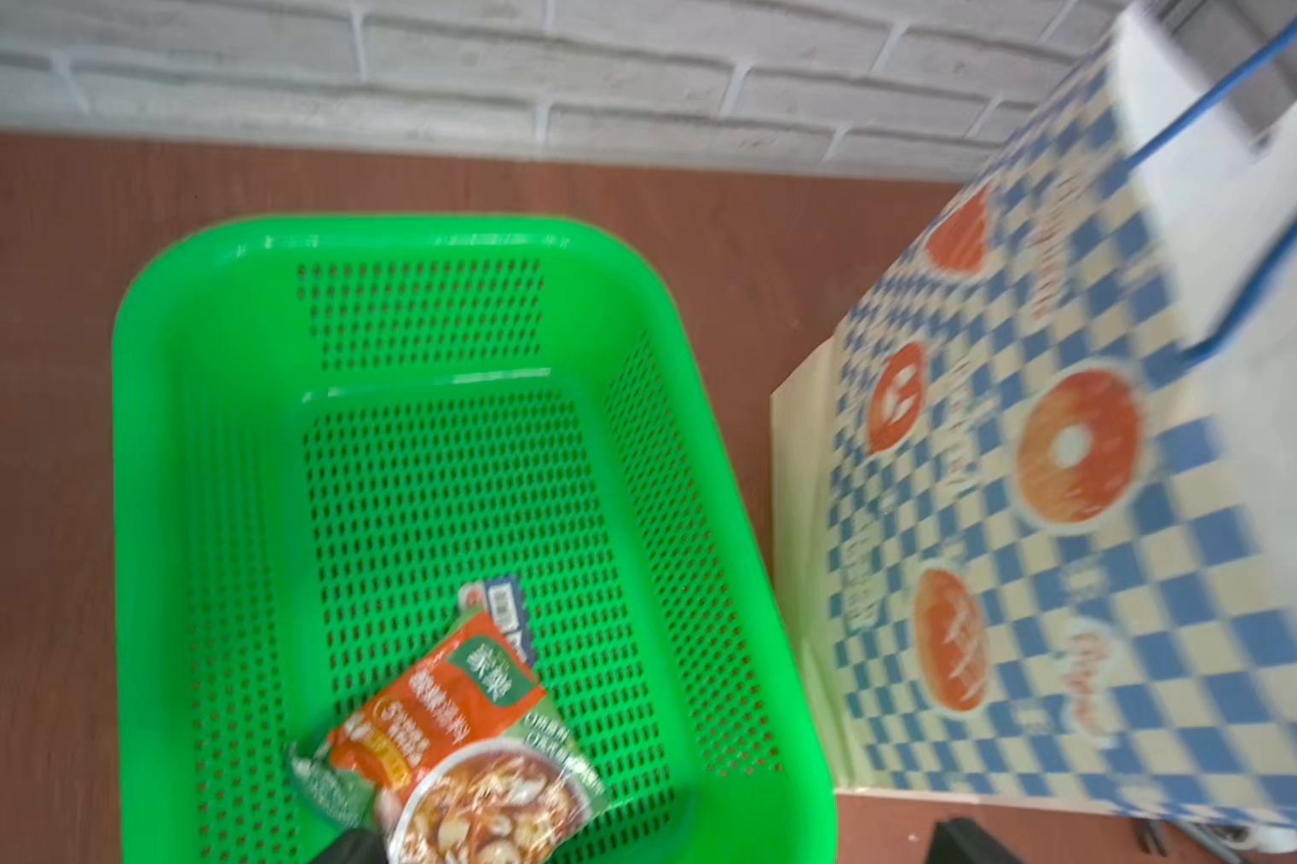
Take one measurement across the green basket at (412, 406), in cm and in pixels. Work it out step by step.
Physical size ≈ 26.9 cm
Edges: (117, 621), (774, 608)
Size in pixels = √((774 − 117)² + (621 − 608)²) = 657 px
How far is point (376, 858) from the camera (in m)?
0.081
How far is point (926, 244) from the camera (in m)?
0.287
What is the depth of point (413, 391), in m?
0.368
